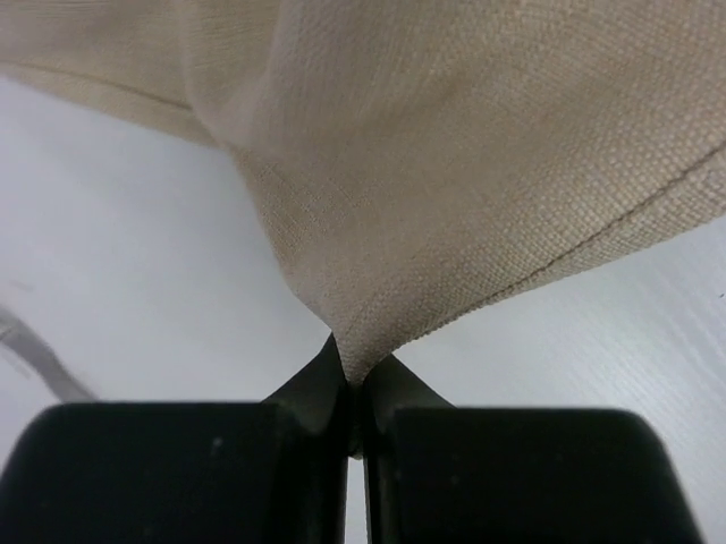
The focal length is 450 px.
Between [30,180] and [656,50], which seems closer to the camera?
[656,50]

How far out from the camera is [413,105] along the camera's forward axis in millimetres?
128

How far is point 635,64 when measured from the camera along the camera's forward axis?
10.6cm

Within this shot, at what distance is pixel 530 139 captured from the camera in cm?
11.5

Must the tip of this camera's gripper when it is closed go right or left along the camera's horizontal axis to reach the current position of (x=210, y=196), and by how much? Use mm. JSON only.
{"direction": "left", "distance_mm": 52}

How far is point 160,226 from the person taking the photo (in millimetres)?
172

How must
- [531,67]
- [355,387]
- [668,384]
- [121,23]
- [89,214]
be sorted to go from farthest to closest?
[89,214] → [668,384] → [121,23] → [531,67] → [355,387]

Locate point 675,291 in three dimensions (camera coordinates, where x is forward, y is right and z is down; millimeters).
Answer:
(138, 98, 5)

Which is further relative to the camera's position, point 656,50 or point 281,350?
point 281,350

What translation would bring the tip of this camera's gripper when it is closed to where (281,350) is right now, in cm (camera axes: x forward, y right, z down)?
(4.4, -3.2, 1.5)

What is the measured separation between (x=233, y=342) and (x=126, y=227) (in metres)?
0.065

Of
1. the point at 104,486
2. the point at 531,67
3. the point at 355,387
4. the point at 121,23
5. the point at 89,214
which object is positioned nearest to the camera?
the point at 104,486

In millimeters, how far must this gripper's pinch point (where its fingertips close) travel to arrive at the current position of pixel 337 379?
57

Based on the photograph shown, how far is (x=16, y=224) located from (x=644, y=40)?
236mm

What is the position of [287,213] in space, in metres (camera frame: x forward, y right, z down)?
(0.150, -0.026, -0.020)

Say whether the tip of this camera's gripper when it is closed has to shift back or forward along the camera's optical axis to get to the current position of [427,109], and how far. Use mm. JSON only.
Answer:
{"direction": "back", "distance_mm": 22}

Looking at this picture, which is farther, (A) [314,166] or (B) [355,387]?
(A) [314,166]

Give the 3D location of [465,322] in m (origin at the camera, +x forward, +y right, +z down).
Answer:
(0.163, 0.037, 0.018)

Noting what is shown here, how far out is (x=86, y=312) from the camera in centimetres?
21.1

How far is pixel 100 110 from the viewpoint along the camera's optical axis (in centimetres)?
15.2

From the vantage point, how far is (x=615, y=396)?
165 mm

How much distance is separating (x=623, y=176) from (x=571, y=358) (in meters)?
0.081

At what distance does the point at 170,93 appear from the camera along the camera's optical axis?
144 mm

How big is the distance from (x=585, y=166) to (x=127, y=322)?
19.9cm

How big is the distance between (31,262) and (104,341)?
0.161 feet

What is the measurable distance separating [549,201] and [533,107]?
2.9cm

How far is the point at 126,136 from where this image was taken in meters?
0.155
